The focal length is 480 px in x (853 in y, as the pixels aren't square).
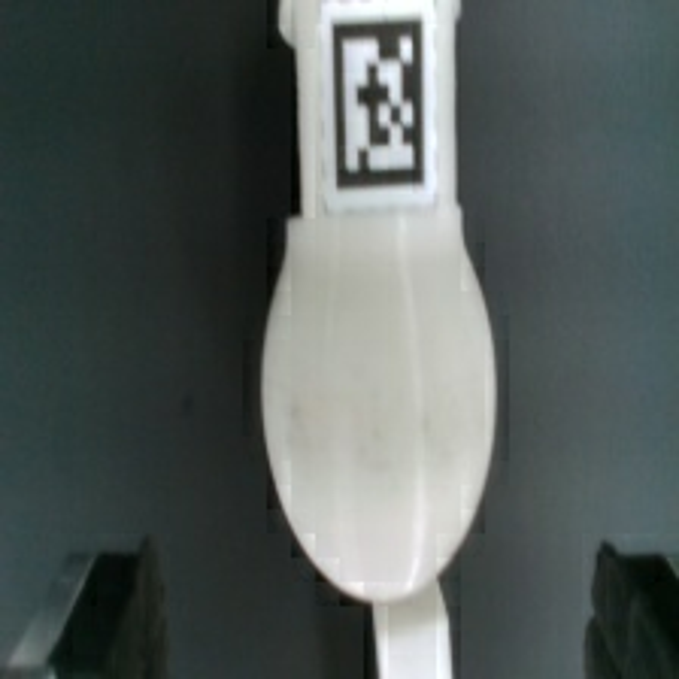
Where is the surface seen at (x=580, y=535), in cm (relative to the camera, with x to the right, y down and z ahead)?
(8.6, 4.1, 17.4)

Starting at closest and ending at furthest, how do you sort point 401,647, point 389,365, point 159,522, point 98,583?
1. point 98,583
2. point 389,365
3. point 401,647
4. point 159,522

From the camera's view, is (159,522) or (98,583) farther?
(159,522)

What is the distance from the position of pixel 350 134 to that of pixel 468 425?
45 millimetres

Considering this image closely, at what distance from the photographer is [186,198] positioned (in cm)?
14.7

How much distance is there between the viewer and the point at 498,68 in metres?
0.148

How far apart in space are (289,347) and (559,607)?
5.04 inches

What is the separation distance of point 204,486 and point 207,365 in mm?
24

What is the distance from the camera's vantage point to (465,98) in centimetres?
14.9

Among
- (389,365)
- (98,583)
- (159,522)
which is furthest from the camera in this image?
(159,522)

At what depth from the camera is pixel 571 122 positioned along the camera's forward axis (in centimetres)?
15.2

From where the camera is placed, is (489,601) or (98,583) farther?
(489,601)

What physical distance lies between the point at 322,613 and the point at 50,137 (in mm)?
123

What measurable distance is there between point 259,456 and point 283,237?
0.043 meters

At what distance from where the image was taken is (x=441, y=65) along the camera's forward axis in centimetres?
10.7

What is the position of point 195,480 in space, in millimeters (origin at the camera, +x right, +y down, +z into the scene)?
(-50, 28, 160)

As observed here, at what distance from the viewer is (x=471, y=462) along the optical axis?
108mm

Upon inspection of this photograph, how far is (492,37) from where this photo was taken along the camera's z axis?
0.481ft

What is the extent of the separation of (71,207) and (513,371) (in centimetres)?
14.4

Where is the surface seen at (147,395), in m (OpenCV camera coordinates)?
(-0.064, 0.011, 0.155)

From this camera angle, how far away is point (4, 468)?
155mm

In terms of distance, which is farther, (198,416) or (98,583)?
(198,416)

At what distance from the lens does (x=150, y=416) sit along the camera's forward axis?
6.14 inches
